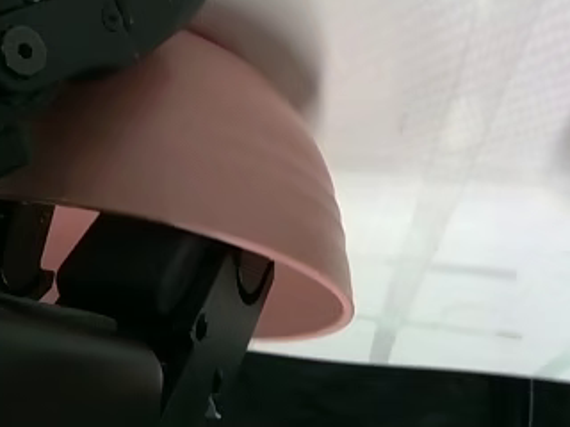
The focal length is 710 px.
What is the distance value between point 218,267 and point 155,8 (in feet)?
0.145

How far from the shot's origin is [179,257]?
0.112 m

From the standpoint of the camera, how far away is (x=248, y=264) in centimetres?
13.1

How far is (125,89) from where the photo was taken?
0.120 meters

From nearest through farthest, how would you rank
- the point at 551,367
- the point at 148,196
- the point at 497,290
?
the point at 148,196 < the point at 497,290 < the point at 551,367

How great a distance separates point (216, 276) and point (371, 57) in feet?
0.258

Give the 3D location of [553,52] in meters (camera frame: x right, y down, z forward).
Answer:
(0.059, -0.036, 0.165)

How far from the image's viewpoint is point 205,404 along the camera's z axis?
0.117 metres

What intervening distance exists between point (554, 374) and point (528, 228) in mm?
232

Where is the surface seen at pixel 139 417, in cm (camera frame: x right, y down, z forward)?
(-1.8, 2.5, 8.6)

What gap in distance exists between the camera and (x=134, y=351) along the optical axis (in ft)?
0.280

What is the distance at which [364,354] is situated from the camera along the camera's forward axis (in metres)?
0.463

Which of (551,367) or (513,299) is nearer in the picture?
(513,299)

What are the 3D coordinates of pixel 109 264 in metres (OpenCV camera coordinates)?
(-0.027, 0.008, 0.108)

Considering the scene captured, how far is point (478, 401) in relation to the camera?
70.4 centimetres

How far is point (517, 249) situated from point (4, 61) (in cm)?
22.9

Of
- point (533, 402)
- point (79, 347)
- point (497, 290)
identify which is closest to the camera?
point (79, 347)

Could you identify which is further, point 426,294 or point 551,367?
point 551,367

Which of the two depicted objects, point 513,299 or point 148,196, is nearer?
point 148,196

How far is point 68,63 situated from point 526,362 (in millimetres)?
396

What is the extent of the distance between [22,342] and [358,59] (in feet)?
0.401

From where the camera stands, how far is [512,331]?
1.244 ft

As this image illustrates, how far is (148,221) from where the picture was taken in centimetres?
11.2
